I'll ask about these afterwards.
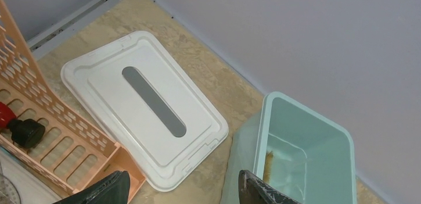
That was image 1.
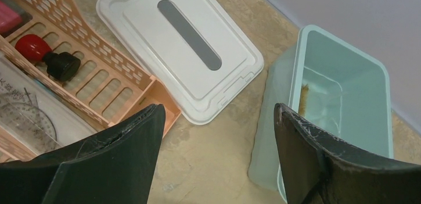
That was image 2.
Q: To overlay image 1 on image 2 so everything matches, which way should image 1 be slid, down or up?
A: Up
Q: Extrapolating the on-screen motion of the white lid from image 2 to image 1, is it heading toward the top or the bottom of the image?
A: The bottom
